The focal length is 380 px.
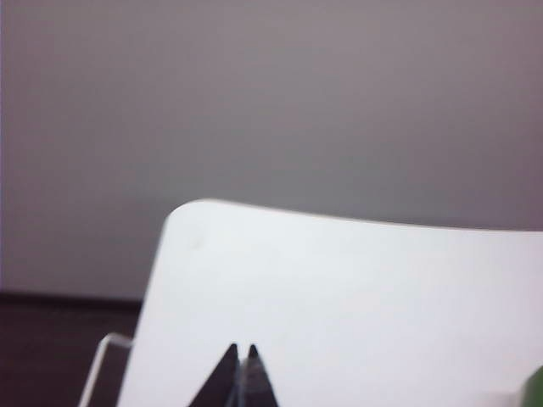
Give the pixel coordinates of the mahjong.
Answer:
(536,385)

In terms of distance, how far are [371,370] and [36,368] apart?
0.971 meters

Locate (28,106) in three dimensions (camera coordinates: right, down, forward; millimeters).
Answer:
(-456, -179, 705)

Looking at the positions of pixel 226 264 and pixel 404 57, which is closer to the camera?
pixel 226 264

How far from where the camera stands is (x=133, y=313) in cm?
111.5

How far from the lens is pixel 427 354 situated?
0.341 metres

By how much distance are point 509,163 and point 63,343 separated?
116.9 cm

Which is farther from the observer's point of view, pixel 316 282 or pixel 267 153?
pixel 267 153

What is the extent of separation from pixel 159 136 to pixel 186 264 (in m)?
0.435

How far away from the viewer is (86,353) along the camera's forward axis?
100.8 centimetres

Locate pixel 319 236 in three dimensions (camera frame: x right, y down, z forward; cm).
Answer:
(4.8, 3.8, 45.6)

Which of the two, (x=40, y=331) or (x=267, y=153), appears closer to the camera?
(x=267, y=153)

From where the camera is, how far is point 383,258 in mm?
439

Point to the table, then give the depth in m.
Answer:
[340, 287], 0.393 m

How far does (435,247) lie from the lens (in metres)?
0.469

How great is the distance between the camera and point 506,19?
2.151 ft

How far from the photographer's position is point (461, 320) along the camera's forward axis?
0.380m

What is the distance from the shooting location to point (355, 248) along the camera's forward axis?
0.448 metres

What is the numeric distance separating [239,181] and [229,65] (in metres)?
0.246
